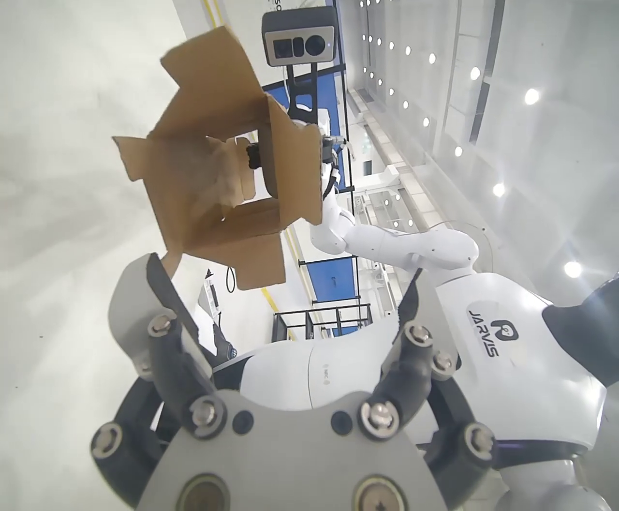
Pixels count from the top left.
what's the gap in depth from the point at (210, 67) to the point at (467, 158)
In millimetres, please.
Answer:
The point at (467, 158) is farther by 4165 millimeters.
closer one? the point at (372, 124) / the point at (342, 418)
Answer:
The point at (342, 418), by the look of it.
How far away from the viewer does the point at (399, 392) sit? In millimetres, please.
Answer:
The point at (399, 392) sits about 59 millimeters away.
Please report the distance between the lens and the point at (243, 347). In millimetres, please.
Answer:
The depth is 1868 millimeters.
How far is the point at (330, 12) from me, looking through this camera? In millimetres, please.
Answer:
The point at (330, 12) sits about 186 millimeters away.
